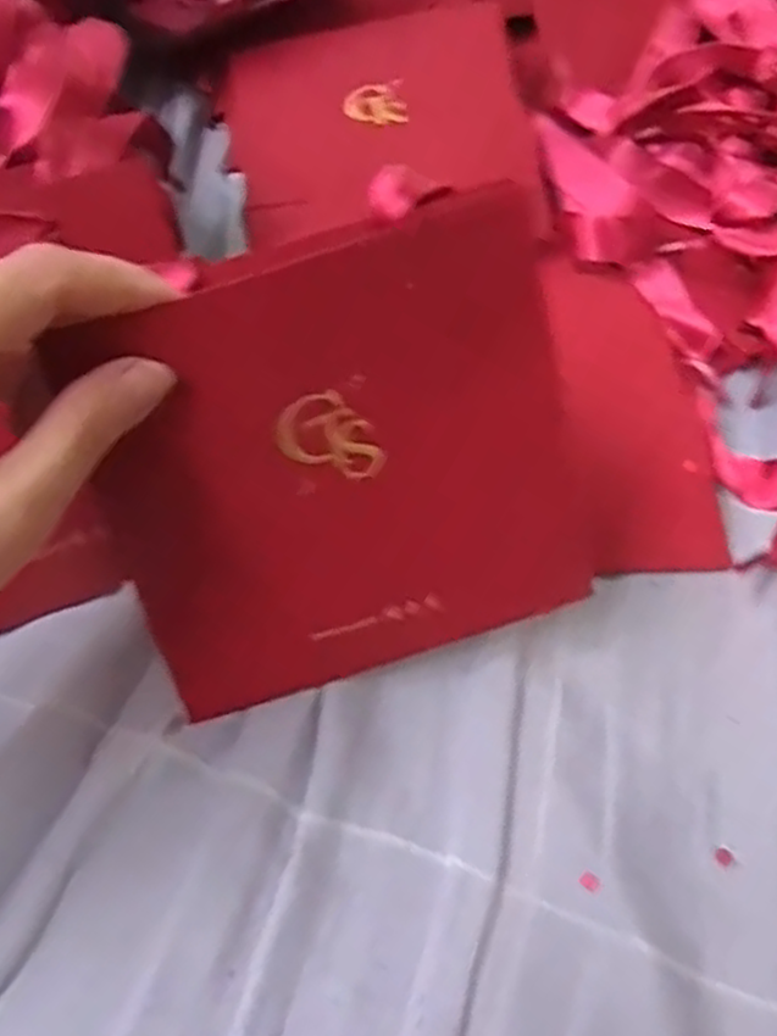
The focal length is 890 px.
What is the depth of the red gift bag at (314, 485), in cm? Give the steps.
Opposite edges: (108, 523), (557, 376)
Actual size: about 13.9 cm
Size in the image = sqrt((557 - 108)^2 + (523 - 376)^2) = 472 px
Distance from the camera = focal length * actual size / size in the image = 890 * 13.9 / 472 = 26.2 cm
